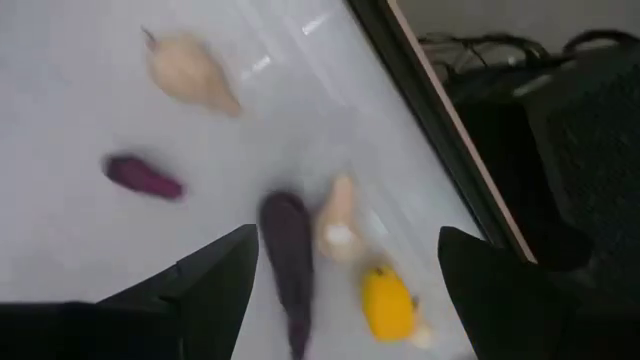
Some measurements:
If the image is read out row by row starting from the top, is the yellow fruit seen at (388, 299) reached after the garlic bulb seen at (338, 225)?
Yes.

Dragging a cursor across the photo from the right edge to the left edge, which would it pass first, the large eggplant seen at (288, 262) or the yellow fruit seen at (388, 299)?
The yellow fruit.

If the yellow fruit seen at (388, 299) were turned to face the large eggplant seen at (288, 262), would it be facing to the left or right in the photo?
Left.

